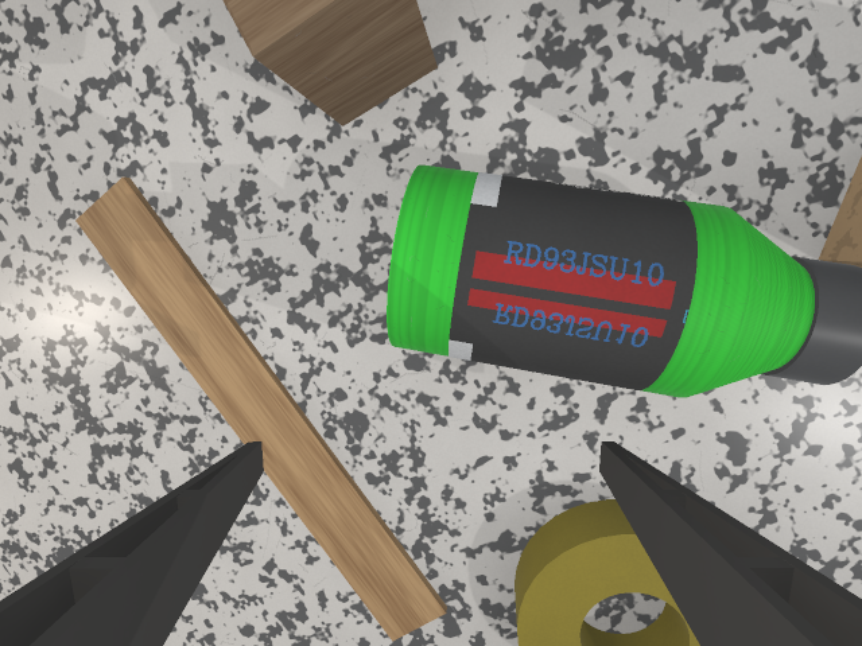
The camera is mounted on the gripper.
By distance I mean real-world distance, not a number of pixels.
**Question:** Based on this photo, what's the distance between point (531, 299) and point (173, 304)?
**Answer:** about 13 cm

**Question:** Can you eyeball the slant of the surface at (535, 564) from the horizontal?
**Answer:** about 90 degrees

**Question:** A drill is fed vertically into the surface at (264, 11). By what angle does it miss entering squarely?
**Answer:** about 0 degrees

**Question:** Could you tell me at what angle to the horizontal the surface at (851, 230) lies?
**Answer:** about 90 degrees

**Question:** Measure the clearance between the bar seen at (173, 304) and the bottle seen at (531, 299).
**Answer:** about 5 cm

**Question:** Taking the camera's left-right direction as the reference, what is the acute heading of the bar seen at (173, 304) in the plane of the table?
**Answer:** about 55 degrees

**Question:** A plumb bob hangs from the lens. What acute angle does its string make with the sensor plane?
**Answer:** about 78 degrees

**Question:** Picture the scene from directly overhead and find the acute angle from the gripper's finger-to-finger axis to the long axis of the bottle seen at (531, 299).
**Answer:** about 9 degrees

